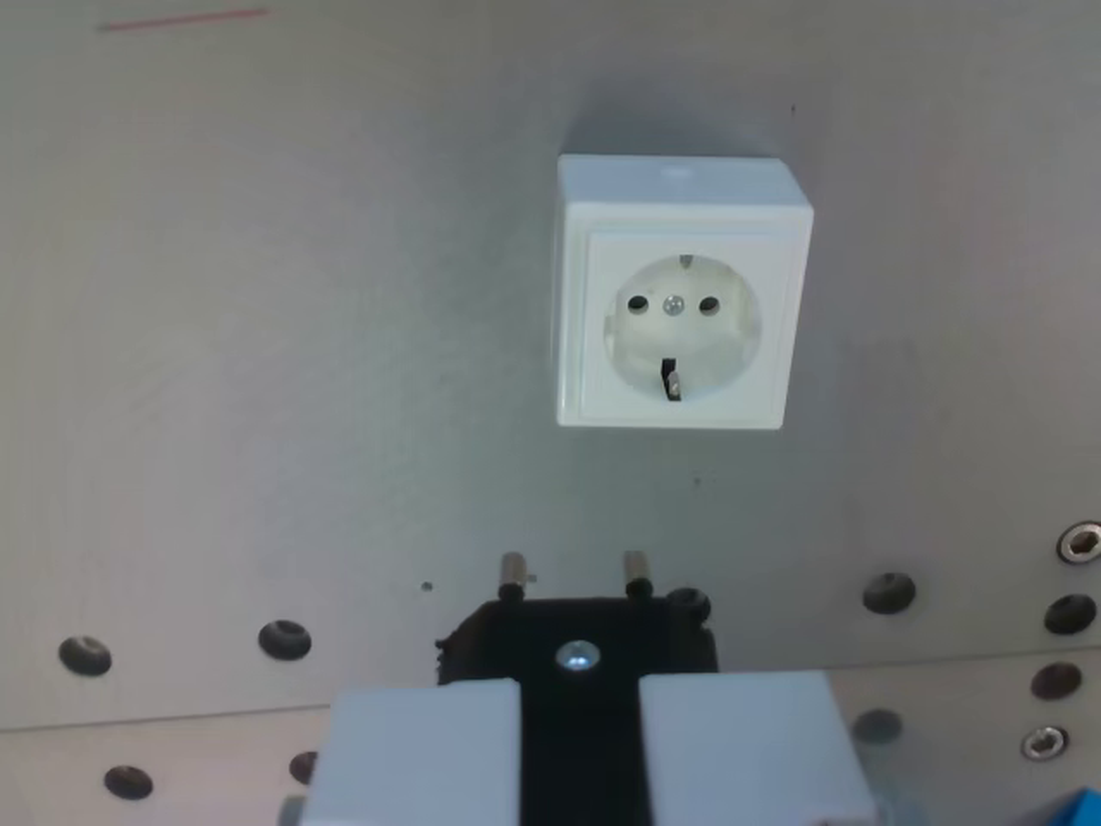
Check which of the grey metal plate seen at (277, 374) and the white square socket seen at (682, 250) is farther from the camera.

grey metal plate

